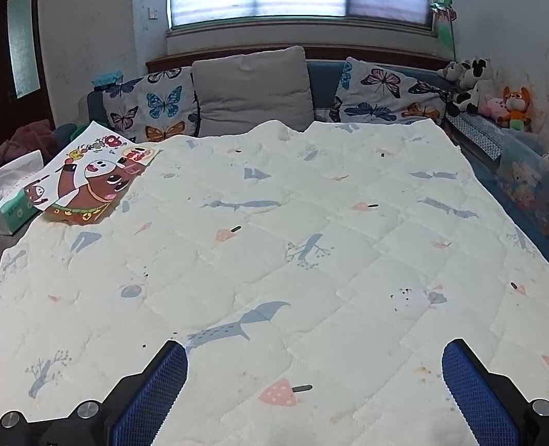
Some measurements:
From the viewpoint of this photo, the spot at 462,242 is 0.34 metres away.
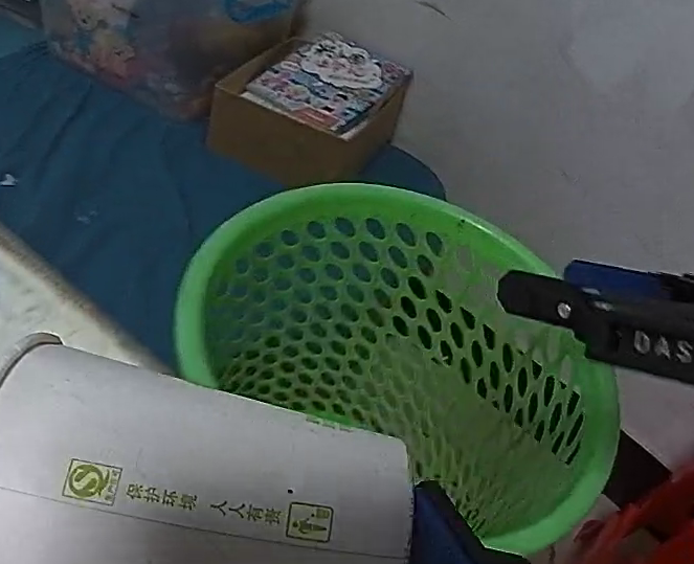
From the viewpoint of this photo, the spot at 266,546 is 0.10 metres away.
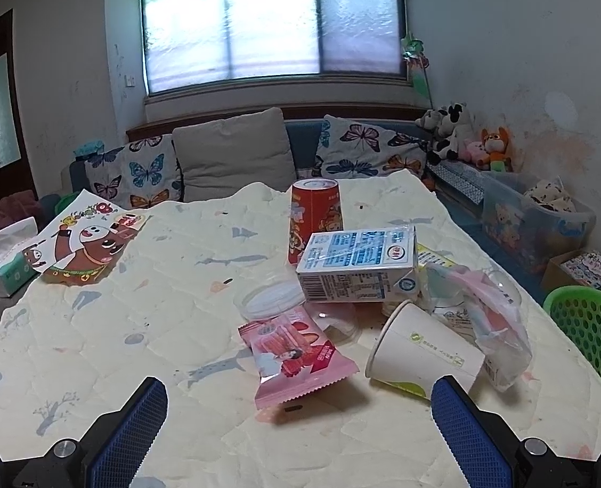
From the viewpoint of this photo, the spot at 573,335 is 0.44 metres away.
